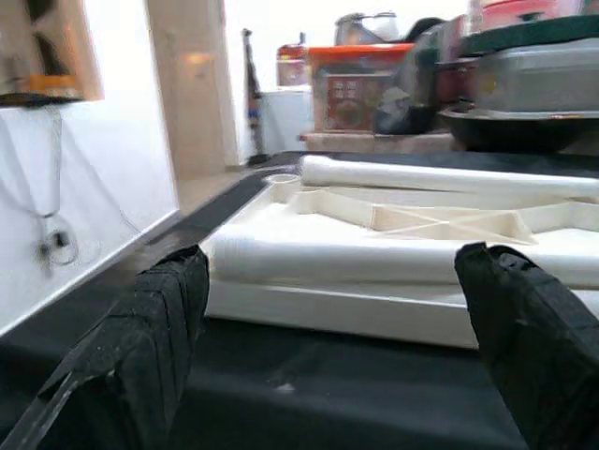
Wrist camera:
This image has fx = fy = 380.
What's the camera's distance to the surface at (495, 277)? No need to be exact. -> 3 in
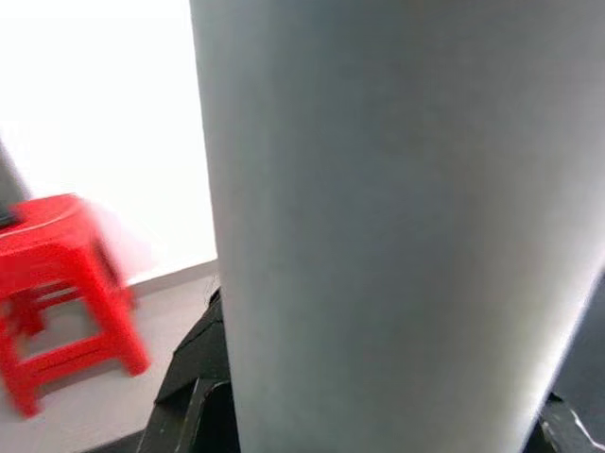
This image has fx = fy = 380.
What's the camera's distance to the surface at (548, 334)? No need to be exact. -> 2 in
